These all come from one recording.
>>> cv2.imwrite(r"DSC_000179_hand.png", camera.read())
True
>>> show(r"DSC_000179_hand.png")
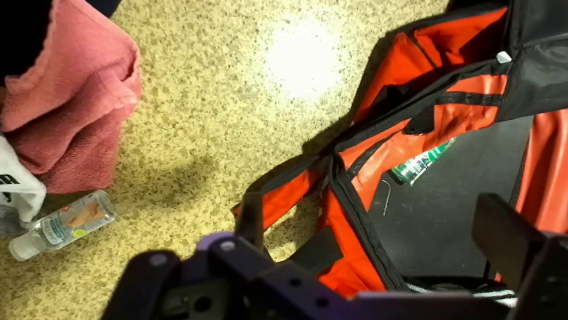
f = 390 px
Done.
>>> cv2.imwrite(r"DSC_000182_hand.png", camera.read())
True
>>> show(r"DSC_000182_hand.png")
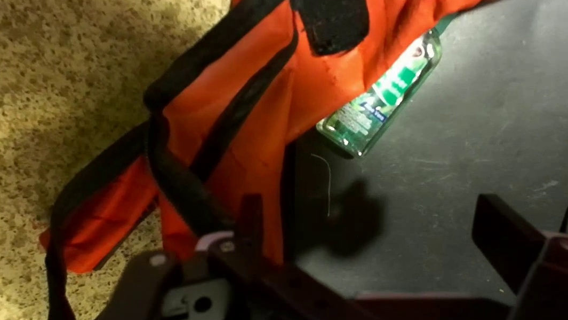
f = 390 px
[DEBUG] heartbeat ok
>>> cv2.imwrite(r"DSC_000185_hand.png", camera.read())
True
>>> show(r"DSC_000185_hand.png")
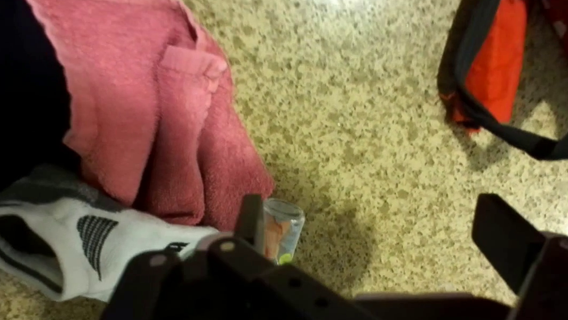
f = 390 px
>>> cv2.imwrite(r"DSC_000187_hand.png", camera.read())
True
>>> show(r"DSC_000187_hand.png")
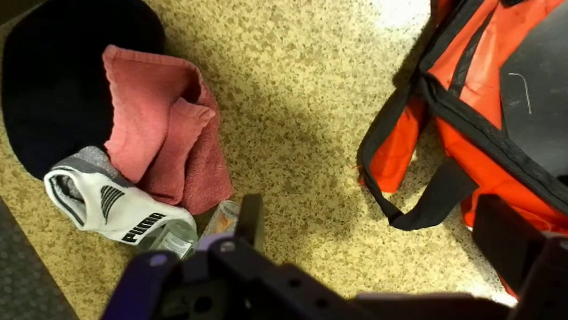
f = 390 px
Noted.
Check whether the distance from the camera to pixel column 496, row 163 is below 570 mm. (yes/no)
Yes.

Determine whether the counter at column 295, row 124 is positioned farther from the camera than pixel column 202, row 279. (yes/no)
Yes.

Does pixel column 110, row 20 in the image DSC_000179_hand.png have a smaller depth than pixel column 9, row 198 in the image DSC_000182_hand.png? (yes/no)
No.

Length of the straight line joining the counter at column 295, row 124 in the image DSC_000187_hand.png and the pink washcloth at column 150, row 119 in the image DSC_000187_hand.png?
146 mm.

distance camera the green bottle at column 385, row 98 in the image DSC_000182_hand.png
234 mm.

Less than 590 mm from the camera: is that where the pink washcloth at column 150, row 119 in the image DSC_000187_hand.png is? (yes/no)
Yes.

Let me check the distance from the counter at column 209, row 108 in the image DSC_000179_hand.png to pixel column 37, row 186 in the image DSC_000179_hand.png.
177 mm.

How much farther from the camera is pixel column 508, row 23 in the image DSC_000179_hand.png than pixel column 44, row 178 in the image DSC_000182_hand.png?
116 mm.

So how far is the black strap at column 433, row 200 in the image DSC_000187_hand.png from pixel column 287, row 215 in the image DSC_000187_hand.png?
174 mm.

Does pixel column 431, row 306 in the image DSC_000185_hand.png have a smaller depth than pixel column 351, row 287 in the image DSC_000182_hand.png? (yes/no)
Yes.

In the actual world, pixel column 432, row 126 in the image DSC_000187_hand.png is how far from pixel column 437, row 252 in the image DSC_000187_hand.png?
146 mm.

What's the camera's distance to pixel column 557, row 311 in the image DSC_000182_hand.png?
81 mm.

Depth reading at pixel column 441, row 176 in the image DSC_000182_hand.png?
273 mm.

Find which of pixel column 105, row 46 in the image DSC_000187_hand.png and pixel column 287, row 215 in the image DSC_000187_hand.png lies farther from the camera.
Pixel column 287, row 215 in the image DSC_000187_hand.png.

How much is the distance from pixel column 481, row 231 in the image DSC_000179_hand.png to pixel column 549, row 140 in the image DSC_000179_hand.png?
447 mm.

